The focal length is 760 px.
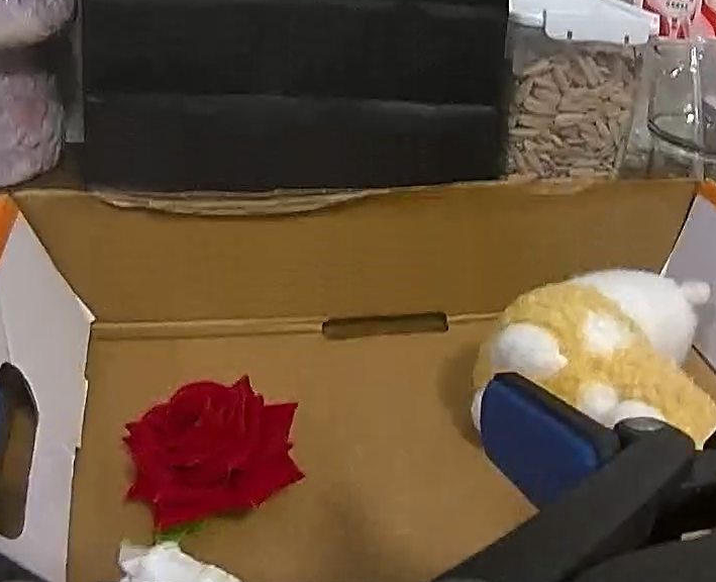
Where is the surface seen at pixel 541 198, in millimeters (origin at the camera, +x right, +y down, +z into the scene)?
(85, -40, 338)

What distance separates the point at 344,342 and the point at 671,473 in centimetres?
25.5

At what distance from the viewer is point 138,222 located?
0.984ft

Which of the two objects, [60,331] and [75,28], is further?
[75,28]

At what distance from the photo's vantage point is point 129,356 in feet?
1.02

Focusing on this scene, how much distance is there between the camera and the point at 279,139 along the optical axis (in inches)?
17.81

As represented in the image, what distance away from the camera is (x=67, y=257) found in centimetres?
30.1

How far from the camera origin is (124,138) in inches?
17.20

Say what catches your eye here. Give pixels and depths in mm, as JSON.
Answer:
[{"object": "cardboard box", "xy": [350, 247], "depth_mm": 329}, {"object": "rose", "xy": [211, 450], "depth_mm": 234}]

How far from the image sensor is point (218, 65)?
42.8cm

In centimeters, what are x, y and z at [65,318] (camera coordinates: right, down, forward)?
(-11.8, 1.3, 29.0)

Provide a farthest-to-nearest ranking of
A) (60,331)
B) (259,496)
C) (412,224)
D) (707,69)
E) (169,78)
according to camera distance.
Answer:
(707,69) > (169,78) > (412,224) > (60,331) > (259,496)

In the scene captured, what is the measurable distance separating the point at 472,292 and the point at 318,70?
0.17 m

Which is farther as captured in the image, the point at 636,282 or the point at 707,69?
the point at 707,69

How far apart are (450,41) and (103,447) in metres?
0.31

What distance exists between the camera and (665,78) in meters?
0.48

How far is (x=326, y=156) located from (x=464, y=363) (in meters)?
0.18

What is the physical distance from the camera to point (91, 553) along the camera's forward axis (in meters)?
0.22
